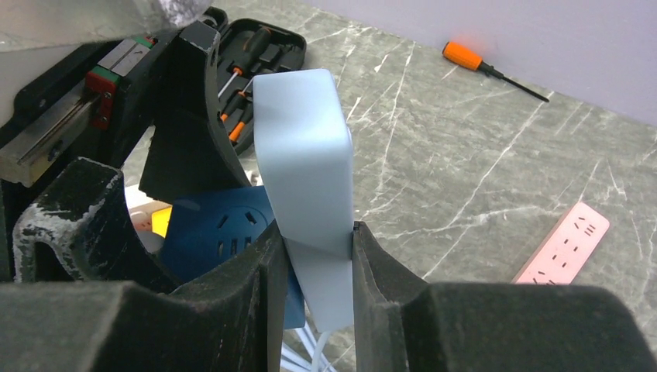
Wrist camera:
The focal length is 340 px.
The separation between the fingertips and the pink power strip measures 377 mm.
